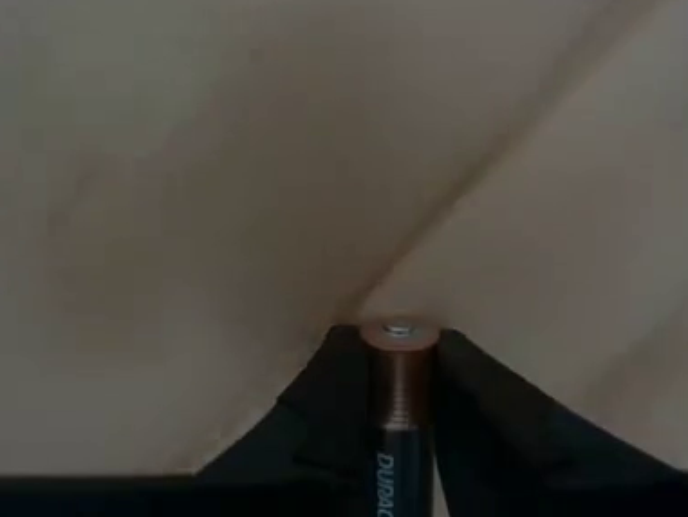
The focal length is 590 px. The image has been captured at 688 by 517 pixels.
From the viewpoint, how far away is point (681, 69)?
0.102 metres

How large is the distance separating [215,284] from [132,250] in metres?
0.016

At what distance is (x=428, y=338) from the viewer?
0.324 feet

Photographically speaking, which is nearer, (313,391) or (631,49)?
(313,391)

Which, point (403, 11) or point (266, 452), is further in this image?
point (403, 11)

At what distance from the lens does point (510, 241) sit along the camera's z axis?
0.360ft

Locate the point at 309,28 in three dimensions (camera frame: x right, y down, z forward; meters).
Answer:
(-0.006, -0.038, 0.095)

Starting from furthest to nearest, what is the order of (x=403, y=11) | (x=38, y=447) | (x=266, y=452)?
(x=38, y=447)
(x=403, y=11)
(x=266, y=452)

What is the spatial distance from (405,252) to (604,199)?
0.125 feet

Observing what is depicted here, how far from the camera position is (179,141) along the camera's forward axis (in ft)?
0.327

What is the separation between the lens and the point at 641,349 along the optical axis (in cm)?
12.0

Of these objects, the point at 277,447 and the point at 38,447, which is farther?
the point at 38,447

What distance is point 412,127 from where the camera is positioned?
102 millimetres

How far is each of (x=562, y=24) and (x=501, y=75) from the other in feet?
0.042

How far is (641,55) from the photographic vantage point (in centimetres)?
10.1

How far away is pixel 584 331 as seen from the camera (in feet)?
0.384

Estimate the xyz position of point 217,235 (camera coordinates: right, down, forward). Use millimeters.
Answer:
(-23, -4, 105)

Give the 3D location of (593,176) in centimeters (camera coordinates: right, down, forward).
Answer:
(4.6, -1.5, 10.7)

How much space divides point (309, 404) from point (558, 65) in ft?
0.233

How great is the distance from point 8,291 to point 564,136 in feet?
0.342

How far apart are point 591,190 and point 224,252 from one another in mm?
68

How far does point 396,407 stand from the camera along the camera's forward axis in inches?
3.56

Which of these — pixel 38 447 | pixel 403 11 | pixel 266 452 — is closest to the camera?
pixel 266 452
